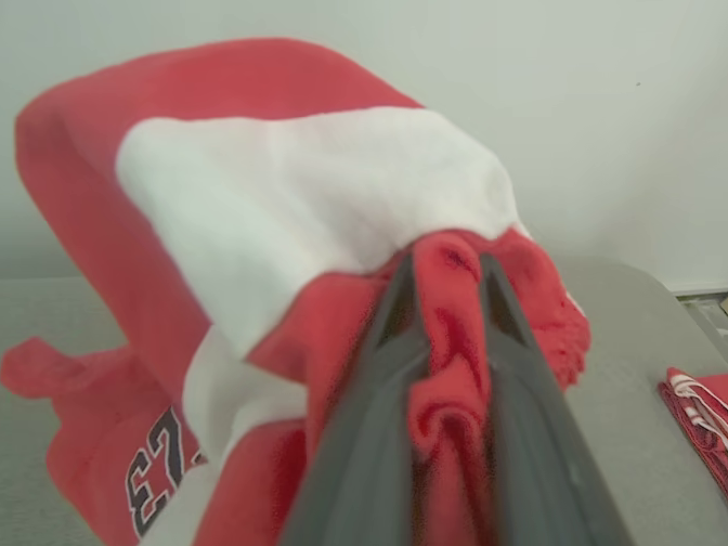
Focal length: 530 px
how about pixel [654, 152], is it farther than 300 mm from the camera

yes

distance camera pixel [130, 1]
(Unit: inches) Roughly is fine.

approx. 16 in

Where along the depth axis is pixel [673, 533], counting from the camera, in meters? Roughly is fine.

approx. 0.43 m

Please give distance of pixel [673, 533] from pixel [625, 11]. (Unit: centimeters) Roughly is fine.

approx. 54 cm

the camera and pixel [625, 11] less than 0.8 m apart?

yes

